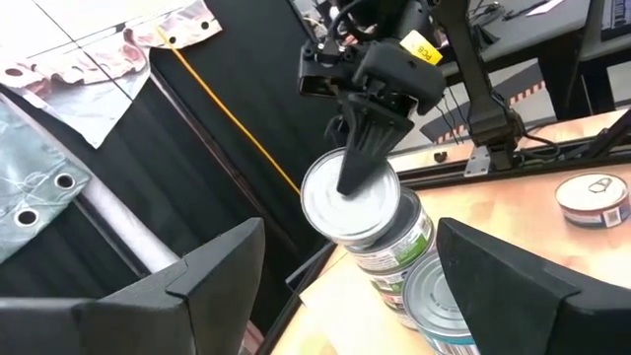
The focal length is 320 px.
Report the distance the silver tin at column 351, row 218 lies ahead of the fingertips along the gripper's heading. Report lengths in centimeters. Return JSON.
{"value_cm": 14.7}
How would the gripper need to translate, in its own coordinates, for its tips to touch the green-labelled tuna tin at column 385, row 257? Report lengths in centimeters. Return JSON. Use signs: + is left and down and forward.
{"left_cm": -4.8, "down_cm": 10.4, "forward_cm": 14.4}
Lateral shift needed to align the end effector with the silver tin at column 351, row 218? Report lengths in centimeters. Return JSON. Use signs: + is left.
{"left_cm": -1.7}
